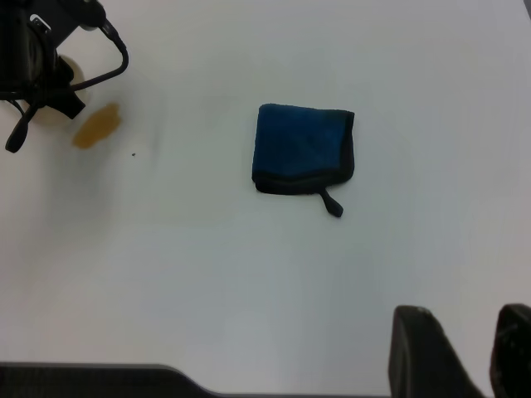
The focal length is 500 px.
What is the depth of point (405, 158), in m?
0.589
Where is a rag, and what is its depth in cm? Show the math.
Pixel: (303, 148)
Edges: (254, 154), (354, 165)
Size in the image = √((354 - 254)² + (165 - 154)²) = 101 px
Real size ≈ 11.5 cm
Depth = focal length × real size / size in the image = 500 × 11.5 / 101 = 56.9 cm
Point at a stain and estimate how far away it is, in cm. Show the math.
Pixel: (95, 126)
Edges: (72, 142), (119, 113)
Size in the image = √((119 - 72)² + (142 - 113)²) = 55 px
Real size ≈ 6.7 cm
Depth = focal length × real size / size in the image = 500 × 6.7 / 55 = 60.9 cm
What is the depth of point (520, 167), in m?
0.578
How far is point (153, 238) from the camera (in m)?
0.544
